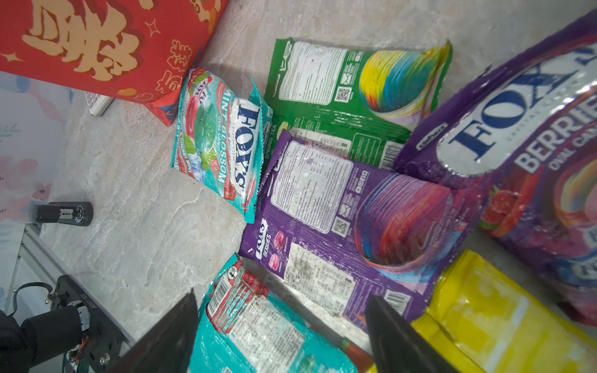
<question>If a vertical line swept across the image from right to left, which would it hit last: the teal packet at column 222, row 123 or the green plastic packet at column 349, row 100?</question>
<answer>the teal packet</answer>
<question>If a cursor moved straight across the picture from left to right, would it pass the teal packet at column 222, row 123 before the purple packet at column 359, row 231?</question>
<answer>yes</answer>
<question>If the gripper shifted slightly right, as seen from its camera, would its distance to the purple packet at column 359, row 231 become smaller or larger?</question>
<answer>smaller</answer>
